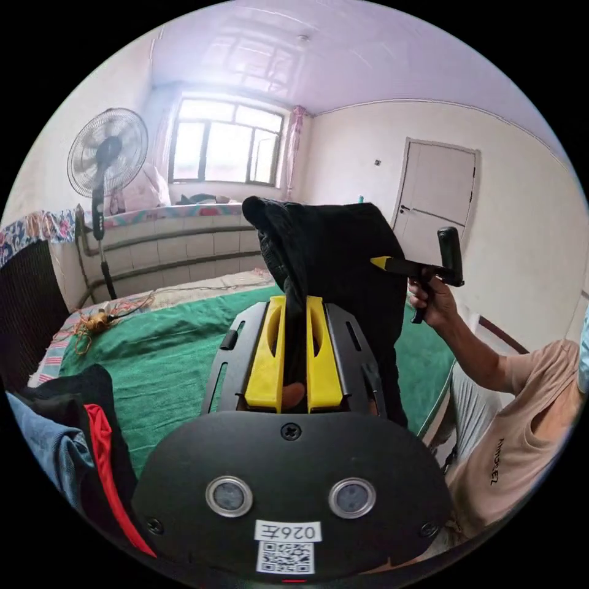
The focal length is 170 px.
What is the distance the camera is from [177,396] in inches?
12.25

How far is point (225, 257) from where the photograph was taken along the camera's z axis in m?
1.386

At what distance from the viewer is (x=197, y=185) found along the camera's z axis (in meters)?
2.292

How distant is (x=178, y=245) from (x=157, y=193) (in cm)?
103.3

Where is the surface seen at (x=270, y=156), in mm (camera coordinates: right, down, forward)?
(-535, -2860, 2711)

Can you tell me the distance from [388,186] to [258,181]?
2.380 metres

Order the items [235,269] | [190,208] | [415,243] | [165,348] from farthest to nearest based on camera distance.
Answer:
[415,243], [235,269], [190,208], [165,348]

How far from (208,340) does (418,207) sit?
2772 mm

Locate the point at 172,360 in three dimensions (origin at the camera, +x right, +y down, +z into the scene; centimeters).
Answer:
(-35.2, 16.9, 39.4)

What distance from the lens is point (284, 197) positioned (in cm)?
323.2

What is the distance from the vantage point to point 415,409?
341mm

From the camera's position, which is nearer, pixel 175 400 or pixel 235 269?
pixel 175 400

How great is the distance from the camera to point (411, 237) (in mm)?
2071

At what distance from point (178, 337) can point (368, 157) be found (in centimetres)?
331.1

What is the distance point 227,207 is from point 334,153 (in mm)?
2723

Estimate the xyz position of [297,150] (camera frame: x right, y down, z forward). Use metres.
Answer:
(0.002, -3.086, 2.784)

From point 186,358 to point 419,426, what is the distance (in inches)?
25.52

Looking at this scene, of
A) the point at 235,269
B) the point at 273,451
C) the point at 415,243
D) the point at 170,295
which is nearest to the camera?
the point at 273,451

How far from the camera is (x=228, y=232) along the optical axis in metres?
1.294

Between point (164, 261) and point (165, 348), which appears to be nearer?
point (165, 348)

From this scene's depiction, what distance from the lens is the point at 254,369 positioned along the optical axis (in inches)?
2.87

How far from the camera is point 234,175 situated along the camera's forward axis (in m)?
2.566

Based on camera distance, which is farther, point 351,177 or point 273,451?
point 351,177
